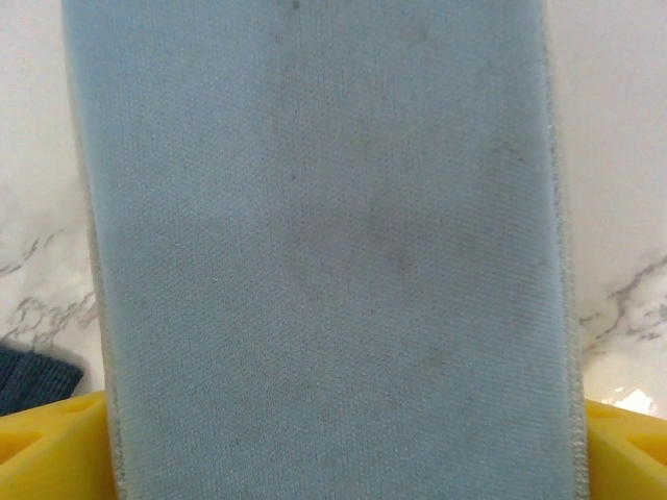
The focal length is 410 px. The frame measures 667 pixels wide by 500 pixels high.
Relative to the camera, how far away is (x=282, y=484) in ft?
0.209

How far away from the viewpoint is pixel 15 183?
0.104m

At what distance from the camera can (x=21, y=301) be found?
10.8cm

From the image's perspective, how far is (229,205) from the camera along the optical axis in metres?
0.061

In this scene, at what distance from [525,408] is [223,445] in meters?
0.047

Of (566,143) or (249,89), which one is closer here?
(249,89)

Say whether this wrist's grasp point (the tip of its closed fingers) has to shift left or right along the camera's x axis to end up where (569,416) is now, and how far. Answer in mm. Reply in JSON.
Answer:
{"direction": "right", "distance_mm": 36}

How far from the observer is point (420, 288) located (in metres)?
0.061

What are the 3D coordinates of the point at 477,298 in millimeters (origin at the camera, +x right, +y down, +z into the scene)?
(22, 7, 61)

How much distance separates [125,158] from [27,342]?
0.260ft

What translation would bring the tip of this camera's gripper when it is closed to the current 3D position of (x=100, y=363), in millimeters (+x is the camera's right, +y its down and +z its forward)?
(-62, -7, 14)

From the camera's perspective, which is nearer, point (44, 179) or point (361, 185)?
point (361, 185)

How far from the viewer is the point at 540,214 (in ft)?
0.199

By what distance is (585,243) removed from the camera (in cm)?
8.9

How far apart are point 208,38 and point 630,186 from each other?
0.088 meters

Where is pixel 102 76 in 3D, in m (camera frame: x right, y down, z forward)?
(-0.034, -0.026, 0.061)

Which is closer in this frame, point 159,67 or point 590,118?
point 159,67

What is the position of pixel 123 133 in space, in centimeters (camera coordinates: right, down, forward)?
(-3.1, -1.8, 6.1)

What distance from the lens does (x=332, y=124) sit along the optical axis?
0.198ft

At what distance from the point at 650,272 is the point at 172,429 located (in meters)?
0.100

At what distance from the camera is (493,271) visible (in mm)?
61

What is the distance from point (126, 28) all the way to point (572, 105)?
0.086 meters

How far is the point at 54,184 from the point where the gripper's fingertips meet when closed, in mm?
89
